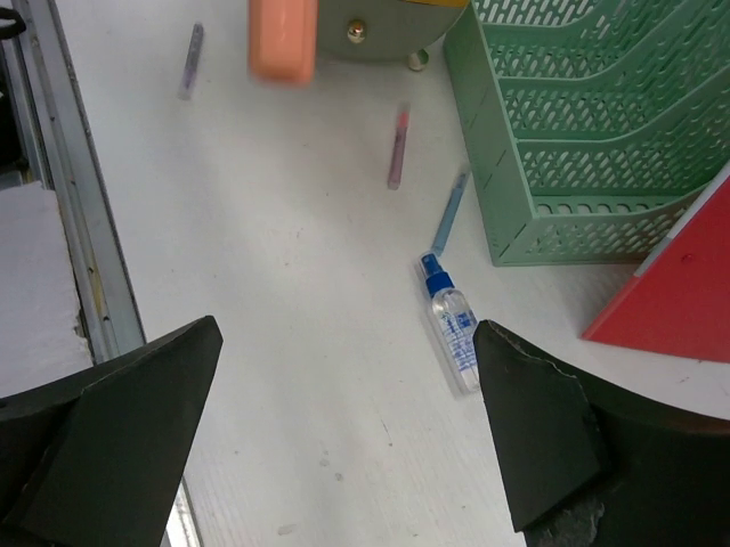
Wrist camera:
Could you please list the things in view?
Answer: There is a spray bottle, three slim pen-like items, a green basket, a red object, an orange object, a grey object with a round metallic stud, and two dark gripper fingers.
Check: pixel (703, 388) nearer than 19 cm to camera?
Answer: no
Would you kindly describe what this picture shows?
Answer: A gripper with dark fingers is above a scuffed white surface holding a clear spray bottle with a blue top, a few slim pen-like items, a green plastic basket and a red object at the right.
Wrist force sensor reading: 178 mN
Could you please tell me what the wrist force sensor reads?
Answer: 178 mN
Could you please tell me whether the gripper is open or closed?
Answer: It is open.
